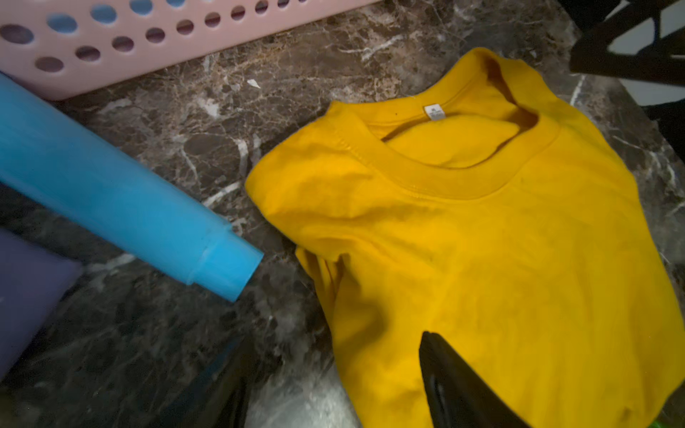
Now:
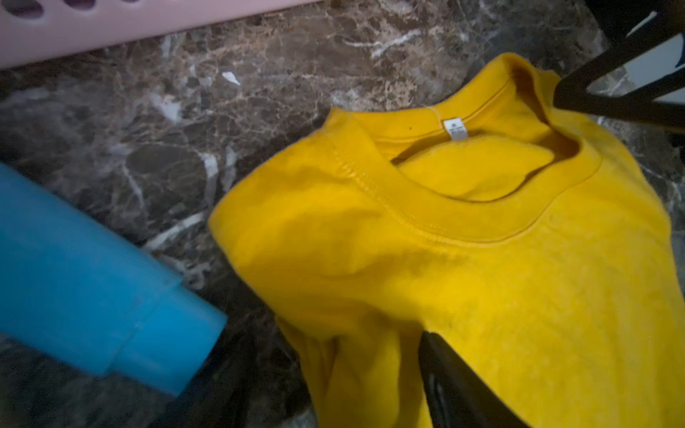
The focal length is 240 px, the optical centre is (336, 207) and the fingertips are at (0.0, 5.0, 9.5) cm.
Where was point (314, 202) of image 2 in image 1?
[320, 168]
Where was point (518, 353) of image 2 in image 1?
[494, 289]
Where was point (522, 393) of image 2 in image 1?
[498, 319]
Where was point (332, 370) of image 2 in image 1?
[339, 289]
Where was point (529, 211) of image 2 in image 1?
[500, 175]
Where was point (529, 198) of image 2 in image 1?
[499, 165]
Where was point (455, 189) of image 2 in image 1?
[435, 159]
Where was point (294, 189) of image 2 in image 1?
[305, 158]
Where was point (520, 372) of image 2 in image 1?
[496, 303]
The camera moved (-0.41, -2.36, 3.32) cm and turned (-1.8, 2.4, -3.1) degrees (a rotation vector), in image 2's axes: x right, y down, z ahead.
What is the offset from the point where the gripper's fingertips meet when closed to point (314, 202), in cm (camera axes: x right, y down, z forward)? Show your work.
Same point in image 1: (320, 168)
Lens distortion: small
With the camera's turn undone = (320, 168) rotated by (1.8, -2.4, 3.1) degrees = (312, 159)
Parallax in y = 159 - 202 = -43 px
Pixels from centre = 159 - 207 = -48 px
Depth = (focal length · move down - pixels from centre · move ahead) / parallax = (240 · (-2.36) - (-48) · 3.32) / (-43) = (-566.4 - (-159.36)) / (-43) = -407.04 / (-43) = 9.5 cm
Right of the camera = (x - centre x) · depth / focal length = (314 - 336) · 9.5 / 240 = -0.9 cm
Down from the camera = (y - centre y) · depth / focal length = (202 - 207) · 9.5 / 240 = -0.2 cm
Offset = (right, down, depth) - fingertips = (-0.9, -0.2, 9.5) - (0.0, 5.0, 9.5) = (-0.9, -5.2, 0.0) cm
Between the fingers? no
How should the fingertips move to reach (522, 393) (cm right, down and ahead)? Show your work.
Same point in image 1: (498, 319)
Lens distortion: small
With the camera's turn undone = (498, 319) rotated by (1.8, -2.4, 3.1) degrees = (476, 315)
Parallax in y = 315 - 393 = -78 px
Pixels from centre = 315 - 207 = 108 px
Depth = (focal length · move down - pixels from centre · move ahead) / parallax = (240 · (-2.36) - 108 · 3.32) / (-78) = (-566.4 - 358.56) / (-78) = -924.96 / (-78) = 11.9 cm
Right of the camera ≈ 9.2 cm
Down from the camera ≈ 8.7 cm
Offset = (right, down, depth) - fingertips = (9.2, 8.7, 11.9) - (0.0, 5.0, 9.5) = (9.2, 3.7, 2.4) cm
Between the fingers? no
